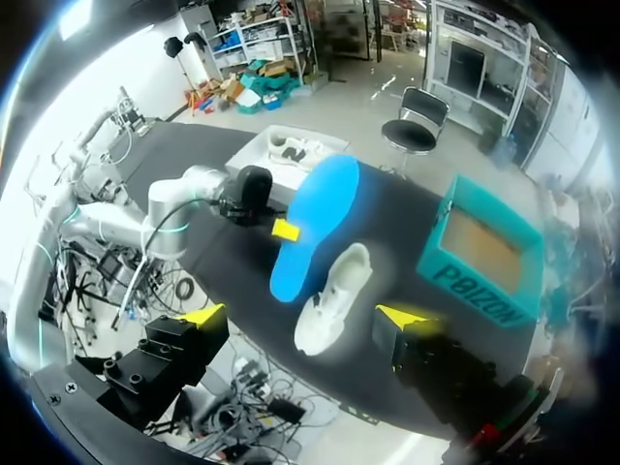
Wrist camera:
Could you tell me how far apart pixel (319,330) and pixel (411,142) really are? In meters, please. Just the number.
1.179

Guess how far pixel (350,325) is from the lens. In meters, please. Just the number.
0.473

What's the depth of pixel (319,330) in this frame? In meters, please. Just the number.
0.416

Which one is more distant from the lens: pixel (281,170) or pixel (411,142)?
pixel (411,142)

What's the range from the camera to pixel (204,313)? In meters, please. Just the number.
0.087

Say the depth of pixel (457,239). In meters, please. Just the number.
0.512

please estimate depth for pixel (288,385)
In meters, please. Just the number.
0.929

